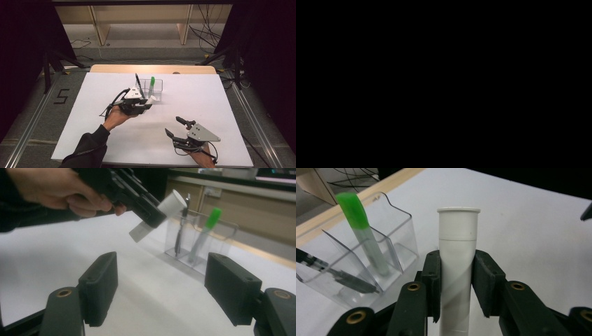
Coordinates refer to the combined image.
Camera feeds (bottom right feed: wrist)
### What's the minimum gripper opening that fits around the green-capped marker at x=356, y=220?
About 2.1 centimetres

### How much does the green-capped marker at x=356, y=220 measure along its longest side?
About 10.9 centimetres

### The black pen at x=340, y=276 vs the holder at x=401, y=227, which is nearer the lens?
The black pen

